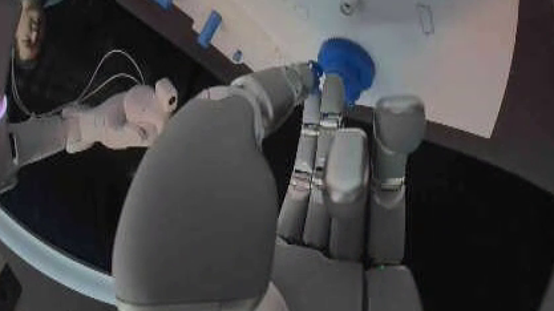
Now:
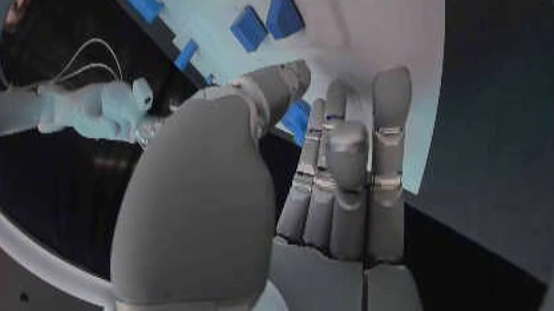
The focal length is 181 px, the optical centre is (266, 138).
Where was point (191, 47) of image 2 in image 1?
[213, 21]
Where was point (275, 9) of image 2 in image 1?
out of view
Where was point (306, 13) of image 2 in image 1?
out of view
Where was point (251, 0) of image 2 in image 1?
out of view
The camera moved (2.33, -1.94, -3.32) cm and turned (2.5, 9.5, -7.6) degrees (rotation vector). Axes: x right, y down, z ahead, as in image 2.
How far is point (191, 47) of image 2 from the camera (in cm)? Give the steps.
Same point in image 1: (213, 21)
Lens distortion: too large to triangulate
Depth ~ 22.7 cm
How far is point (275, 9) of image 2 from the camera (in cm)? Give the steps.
Same point in image 1: out of view, so can't triangulate
Depth ~ 8.5 cm
